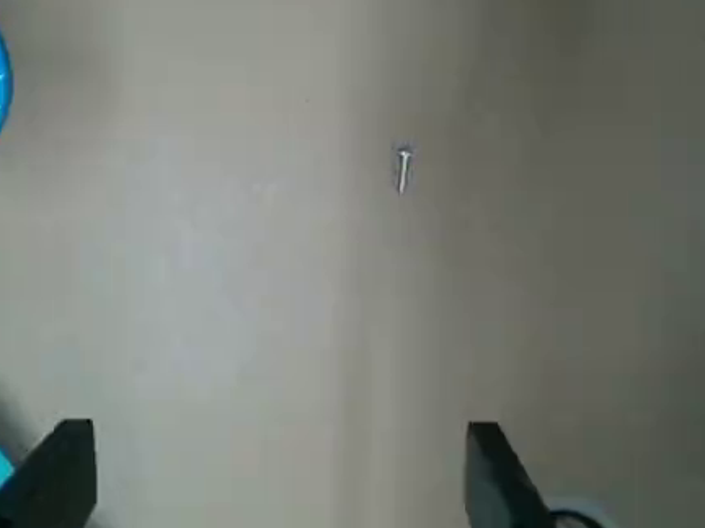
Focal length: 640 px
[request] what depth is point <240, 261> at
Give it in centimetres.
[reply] 50.5 centimetres.
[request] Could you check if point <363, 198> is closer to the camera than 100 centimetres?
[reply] Yes.
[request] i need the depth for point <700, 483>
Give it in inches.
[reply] 22.3 inches.
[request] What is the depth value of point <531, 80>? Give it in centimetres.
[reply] 47.5 centimetres.
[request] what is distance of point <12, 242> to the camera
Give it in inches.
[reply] 19.5 inches.
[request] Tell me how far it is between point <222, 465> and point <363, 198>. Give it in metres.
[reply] 0.263 metres.
